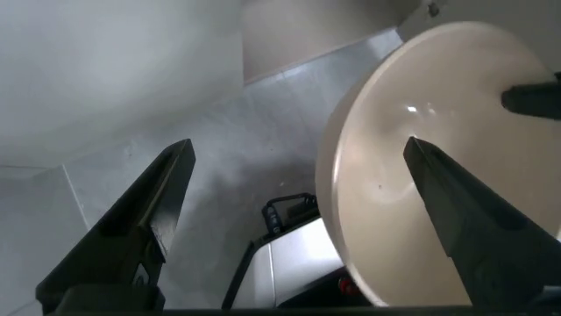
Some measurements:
Depth-wise, of the spot at pixel (227, 28) and the spot at pixel (408, 224), the nearer is the spot at pixel (408, 224).
In this image, the depth of the spot at pixel (496, 108) is roughly 16.3cm.
Going straight from the spot at pixel (402, 169) to the spot at pixel (496, 108) covers 6.3cm.
Taking depth into account, the spot at pixel (131, 21) and the spot at pixel (227, 28) are 10.7cm apart.
Relative to the spot at pixel (131, 21), the spot at pixel (301, 14) is further back by 32.5cm.
The spot at pixel (317, 18) appears at a camera distance of 56.5cm.
